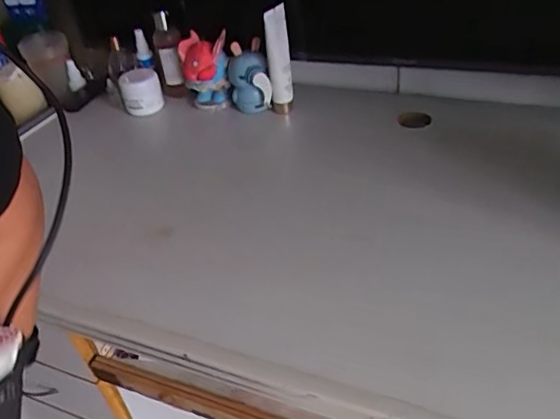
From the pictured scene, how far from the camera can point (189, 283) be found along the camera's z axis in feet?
3.00

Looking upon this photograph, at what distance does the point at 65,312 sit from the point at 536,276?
51.2cm

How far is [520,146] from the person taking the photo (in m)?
0.89

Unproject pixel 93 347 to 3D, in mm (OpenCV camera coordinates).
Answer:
(-232, 173, 653)

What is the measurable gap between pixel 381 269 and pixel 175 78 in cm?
46.5

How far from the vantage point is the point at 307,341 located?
801 mm

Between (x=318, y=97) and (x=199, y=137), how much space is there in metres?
0.21

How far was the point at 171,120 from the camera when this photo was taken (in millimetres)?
891

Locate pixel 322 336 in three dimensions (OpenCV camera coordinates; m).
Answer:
(0.063, 0.189, 0.781)

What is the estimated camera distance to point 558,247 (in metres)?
0.55

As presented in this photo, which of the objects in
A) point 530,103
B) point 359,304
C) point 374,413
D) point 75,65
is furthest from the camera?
point 75,65

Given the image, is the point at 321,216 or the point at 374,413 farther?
the point at 321,216

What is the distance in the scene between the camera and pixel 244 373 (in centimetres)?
47.9

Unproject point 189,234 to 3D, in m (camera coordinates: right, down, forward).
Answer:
(-0.157, 0.044, 0.910)

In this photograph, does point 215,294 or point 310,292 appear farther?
point 215,294

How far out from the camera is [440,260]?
0.59 m

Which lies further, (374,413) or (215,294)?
(215,294)

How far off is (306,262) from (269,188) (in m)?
0.14

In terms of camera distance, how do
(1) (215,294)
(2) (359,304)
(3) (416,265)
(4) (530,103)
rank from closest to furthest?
(3) (416,265)
(2) (359,304)
(4) (530,103)
(1) (215,294)

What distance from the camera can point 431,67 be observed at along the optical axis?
75.2 cm

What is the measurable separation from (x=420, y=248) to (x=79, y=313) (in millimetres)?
382

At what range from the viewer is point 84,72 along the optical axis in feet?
3.16
